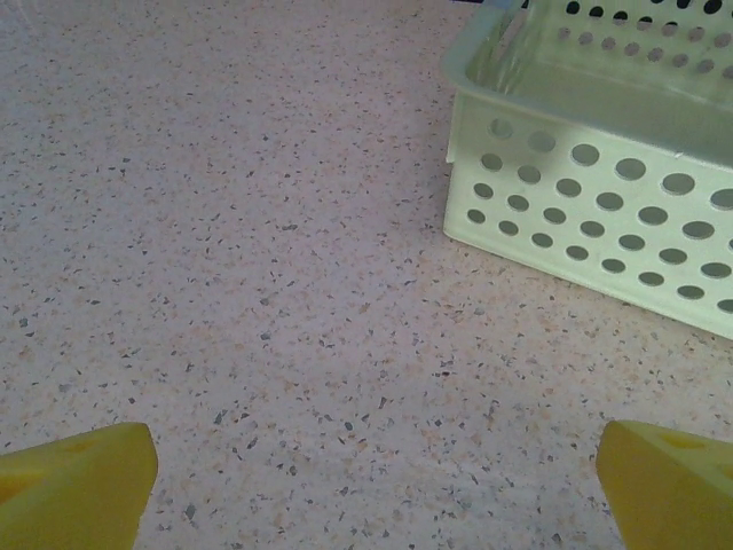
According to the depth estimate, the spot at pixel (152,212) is 23 cm from the camera.
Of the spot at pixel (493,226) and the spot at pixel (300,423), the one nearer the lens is the spot at pixel (300,423).
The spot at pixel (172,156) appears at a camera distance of 25 cm.
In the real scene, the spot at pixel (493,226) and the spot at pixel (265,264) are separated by 10 cm, point to point.
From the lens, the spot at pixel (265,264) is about 21 cm away.
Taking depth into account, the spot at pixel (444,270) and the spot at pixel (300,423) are 9 cm apart.
